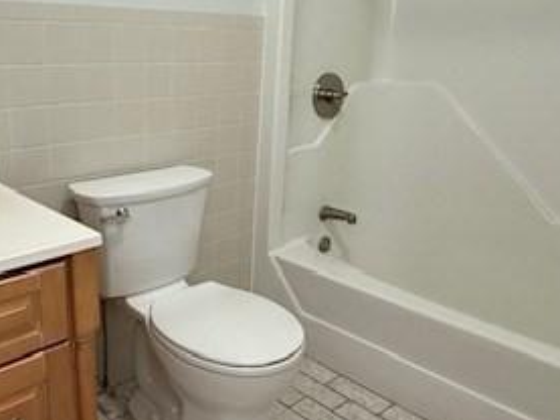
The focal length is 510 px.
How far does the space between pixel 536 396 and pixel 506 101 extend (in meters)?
1.04

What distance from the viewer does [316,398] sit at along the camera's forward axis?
1786mm

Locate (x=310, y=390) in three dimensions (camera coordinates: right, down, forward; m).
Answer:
(0.08, 0.60, 1.82)

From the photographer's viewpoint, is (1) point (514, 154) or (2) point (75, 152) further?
(1) point (514, 154)

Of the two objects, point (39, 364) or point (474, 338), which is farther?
point (474, 338)

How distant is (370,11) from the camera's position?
2.23 m

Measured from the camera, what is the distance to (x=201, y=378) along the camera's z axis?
1204mm

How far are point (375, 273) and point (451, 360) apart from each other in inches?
25.2

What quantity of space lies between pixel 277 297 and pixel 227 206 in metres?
0.42

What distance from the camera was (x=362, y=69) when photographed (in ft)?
7.45

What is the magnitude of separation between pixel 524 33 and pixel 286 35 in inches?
33.3

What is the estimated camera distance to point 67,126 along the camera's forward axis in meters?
1.27

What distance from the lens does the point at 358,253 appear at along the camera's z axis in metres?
2.28

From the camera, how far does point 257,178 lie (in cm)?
191

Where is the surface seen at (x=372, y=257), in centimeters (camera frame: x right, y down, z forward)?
(34, 19, 228)

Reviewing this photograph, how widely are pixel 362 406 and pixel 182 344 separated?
0.81m

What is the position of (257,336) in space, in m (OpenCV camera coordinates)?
(-0.07, 0.30, 1.27)

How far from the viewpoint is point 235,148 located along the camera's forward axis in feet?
5.90

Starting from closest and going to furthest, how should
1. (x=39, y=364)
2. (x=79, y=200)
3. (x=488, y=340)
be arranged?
(x=39, y=364) → (x=79, y=200) → (x=488, y=340)

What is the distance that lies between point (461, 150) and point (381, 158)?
28 cm

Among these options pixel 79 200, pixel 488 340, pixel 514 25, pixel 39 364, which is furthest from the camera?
pixel 514 25

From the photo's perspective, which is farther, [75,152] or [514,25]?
[514,25]

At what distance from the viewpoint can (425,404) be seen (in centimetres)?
175
